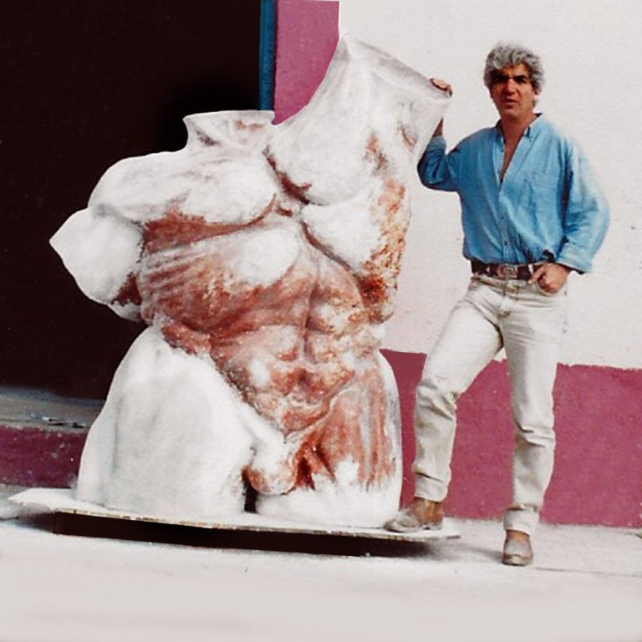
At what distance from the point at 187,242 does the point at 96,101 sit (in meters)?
4.03

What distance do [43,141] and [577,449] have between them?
385cm

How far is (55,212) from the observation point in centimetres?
1180

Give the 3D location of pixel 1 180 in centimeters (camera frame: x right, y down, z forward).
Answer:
(-150, -66, 1183)

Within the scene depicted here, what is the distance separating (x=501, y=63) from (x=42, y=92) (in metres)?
4.38

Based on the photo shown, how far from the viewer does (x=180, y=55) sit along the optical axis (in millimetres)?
11409

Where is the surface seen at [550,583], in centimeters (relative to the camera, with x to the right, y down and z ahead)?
(67, 77, 739)

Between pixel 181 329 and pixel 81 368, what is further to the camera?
pixel 81 368

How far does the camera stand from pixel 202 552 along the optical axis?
7562 mm

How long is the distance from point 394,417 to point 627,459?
1173 mm

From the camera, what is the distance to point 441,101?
7.92 metres

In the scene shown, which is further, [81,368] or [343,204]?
[81,368]

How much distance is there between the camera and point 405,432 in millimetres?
8722

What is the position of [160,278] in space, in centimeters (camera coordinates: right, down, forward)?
(-49, -13, 775)

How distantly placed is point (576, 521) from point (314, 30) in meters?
1.95

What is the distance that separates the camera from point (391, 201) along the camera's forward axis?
7823 millimetres

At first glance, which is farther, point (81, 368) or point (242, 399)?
point (81, 368)

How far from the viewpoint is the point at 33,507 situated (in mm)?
8369

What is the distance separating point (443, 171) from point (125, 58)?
3.76 meters

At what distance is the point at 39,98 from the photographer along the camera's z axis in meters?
11.7

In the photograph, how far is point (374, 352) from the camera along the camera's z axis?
318 inches
